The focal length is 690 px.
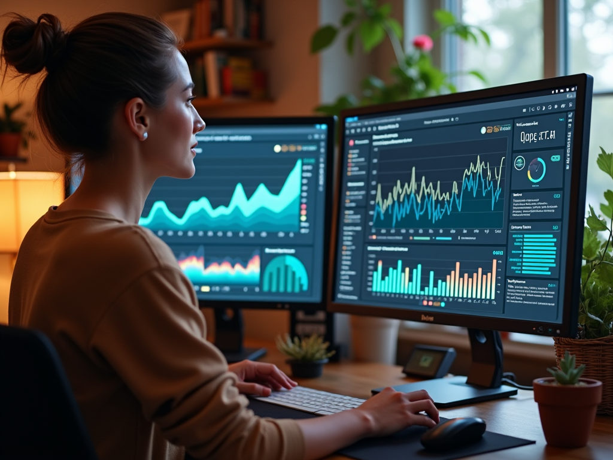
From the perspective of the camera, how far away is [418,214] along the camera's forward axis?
1.40m

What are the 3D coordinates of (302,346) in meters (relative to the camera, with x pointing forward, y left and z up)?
(1.59, 0.01, -0.27)

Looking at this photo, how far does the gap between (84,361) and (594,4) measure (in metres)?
1.94

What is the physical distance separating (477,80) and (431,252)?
1331 mm

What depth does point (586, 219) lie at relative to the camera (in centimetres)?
125

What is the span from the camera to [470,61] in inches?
100

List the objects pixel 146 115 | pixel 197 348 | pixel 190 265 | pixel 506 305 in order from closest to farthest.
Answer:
pixel 197 348 → pixel 146 115 → pixel 506 305 → pixel 190 265

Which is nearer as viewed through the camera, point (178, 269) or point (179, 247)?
point (178, 269)

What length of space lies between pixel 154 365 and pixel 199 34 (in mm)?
2330

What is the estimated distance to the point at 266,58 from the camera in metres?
2.87

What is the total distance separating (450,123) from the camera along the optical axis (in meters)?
1.37

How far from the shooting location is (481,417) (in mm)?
1175

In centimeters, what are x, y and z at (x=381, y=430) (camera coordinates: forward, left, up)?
(102, -11, -30)

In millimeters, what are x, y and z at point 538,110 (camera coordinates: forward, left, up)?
(1228, -414, 213)

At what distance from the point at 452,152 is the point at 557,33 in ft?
3.70

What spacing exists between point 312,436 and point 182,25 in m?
2.41

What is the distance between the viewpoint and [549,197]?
1.19 meters

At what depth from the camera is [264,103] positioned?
2.84m

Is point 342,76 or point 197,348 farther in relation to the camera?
point 342,76

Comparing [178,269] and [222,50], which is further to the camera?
[222,50]

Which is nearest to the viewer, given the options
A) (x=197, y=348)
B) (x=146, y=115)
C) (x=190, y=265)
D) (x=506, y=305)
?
(x=197, y=348)

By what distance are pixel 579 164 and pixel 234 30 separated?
195 centimetres

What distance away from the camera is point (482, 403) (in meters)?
1.29
